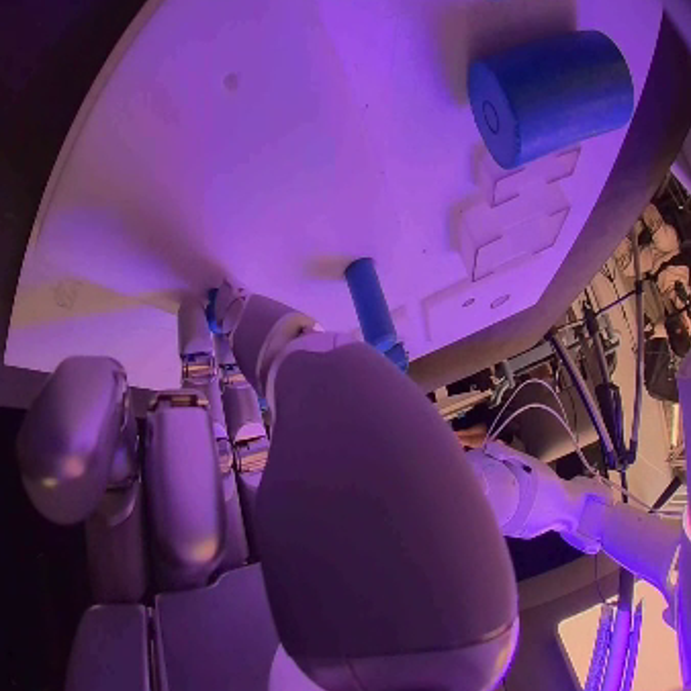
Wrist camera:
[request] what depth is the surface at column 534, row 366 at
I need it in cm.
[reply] 138.2
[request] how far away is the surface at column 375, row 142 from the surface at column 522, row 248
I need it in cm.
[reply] 12.5
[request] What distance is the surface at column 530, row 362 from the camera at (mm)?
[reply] 1327
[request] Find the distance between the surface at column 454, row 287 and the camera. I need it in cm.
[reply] 22.6
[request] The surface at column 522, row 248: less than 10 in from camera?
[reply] Yes
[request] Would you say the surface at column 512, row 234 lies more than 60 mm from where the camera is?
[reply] Yes
